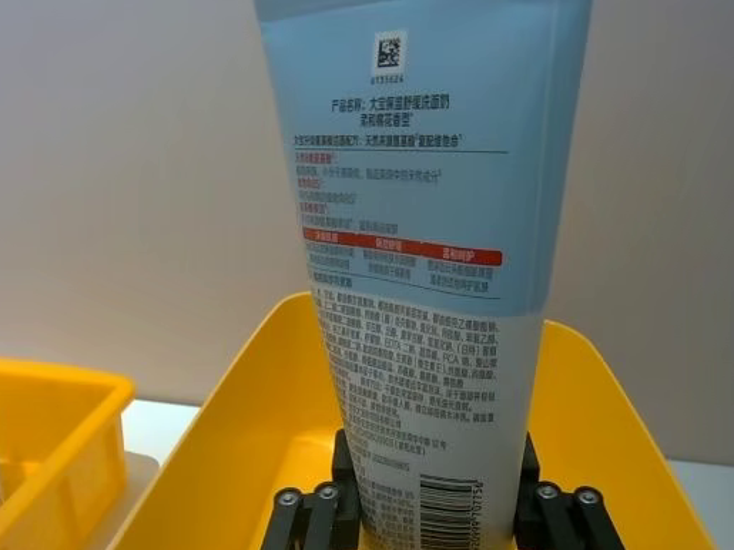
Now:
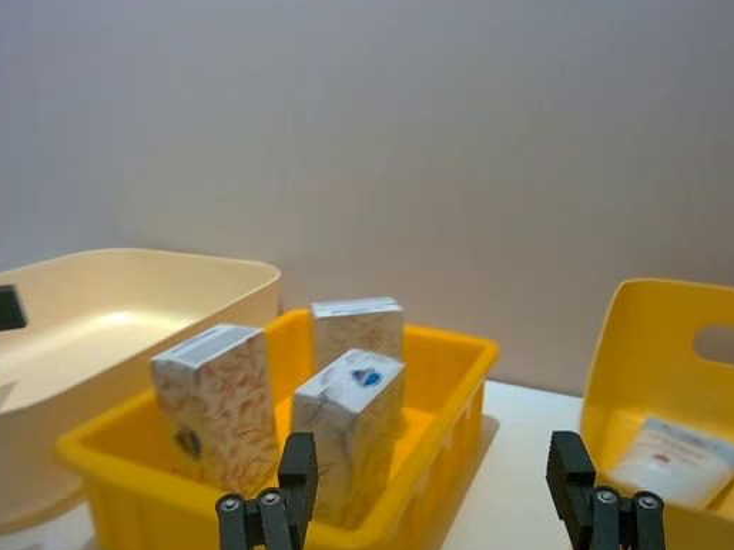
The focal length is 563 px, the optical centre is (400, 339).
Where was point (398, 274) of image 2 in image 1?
[30, 282]
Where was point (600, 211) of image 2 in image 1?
[262, 211]
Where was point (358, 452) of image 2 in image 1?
out of view
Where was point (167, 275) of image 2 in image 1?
out of view
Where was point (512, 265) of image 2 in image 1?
[171, 272]
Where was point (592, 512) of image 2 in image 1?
on the gripper
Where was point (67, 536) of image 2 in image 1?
out of view
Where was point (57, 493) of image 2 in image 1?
out of view
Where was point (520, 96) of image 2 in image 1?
[147, 63]
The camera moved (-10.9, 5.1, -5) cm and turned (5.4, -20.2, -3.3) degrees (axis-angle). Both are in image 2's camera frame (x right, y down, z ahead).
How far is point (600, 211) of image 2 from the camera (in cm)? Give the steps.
Same point in image 1: (262, 211)
Lens distortion: small
Without the rotation = (262, 211) rotated by (-5.4, 20.2, 3.3) degrees = (470, 267)
Shift in x = 470 − 600 = -130 px
Pixels from centre = 470 − 400 = 70 px
Depth = (focal length × move right − pixels from centre × move ahead) / shift = (563 × (-10.9) − 70 × (-5)) / (-130) = (-6136.7 − (-350)) / (-130) = -5786.7 / (-130) = 44.5 cm
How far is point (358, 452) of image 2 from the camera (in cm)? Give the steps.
Same point in image 1: out of view, so can't triangulate
Estimated depth ≈ 26.8 cm
